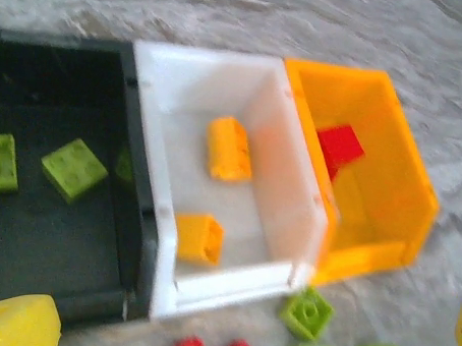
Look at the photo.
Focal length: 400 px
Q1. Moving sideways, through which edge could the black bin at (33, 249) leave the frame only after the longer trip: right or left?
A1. right

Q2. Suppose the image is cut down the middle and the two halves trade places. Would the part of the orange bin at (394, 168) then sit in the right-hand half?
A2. no

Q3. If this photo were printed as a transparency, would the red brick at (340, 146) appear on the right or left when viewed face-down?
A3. left

